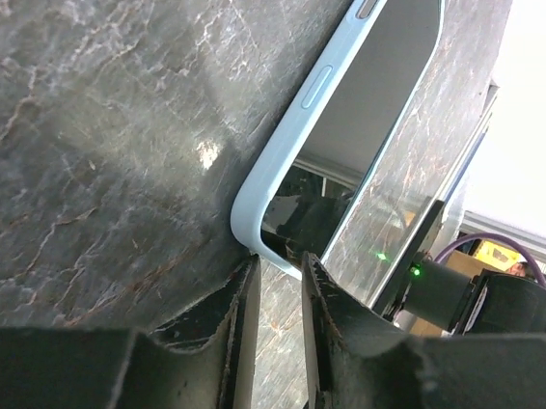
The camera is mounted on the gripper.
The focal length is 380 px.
Query: Camera distance of the spot at pixel [48, 212] in cm? Return JSON.
Result: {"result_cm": 7.9}
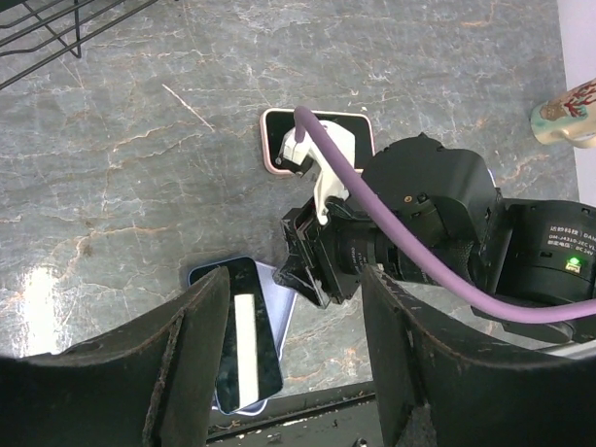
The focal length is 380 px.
Query: Camera distance of the spot at pixel [258, 425] in cm? Return JSON.
Result: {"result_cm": 39.7}
